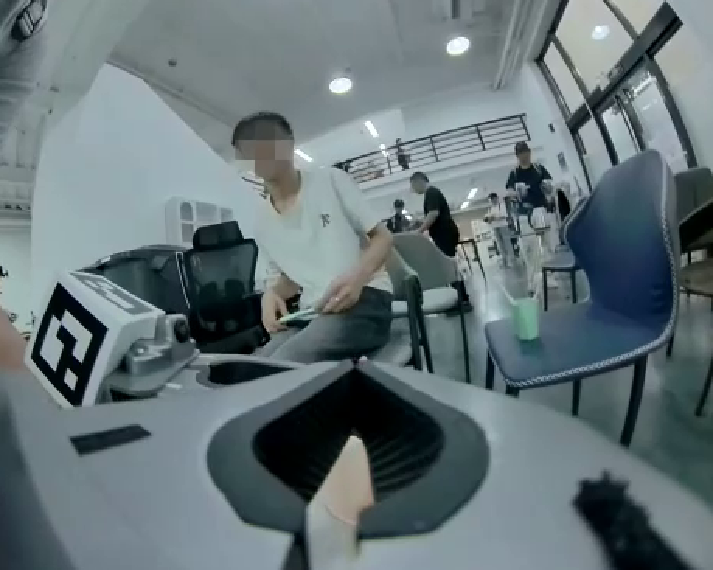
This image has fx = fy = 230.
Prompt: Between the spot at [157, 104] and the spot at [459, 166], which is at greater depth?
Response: The spot at [459, 166].

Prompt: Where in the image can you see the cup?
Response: [527, 319]

